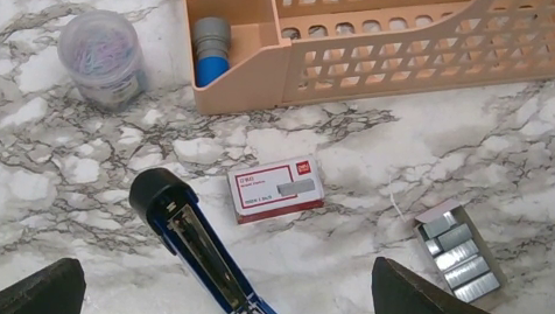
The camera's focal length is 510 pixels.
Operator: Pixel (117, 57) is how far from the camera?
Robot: 37.4 cm
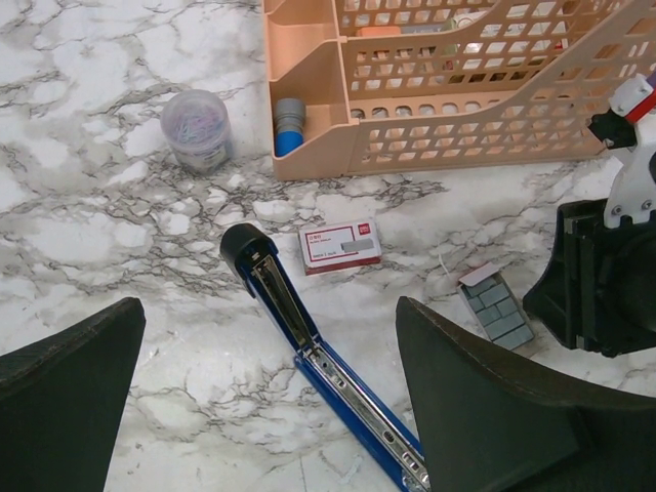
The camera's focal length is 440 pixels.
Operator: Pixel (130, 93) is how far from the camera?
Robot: 44.2 cm
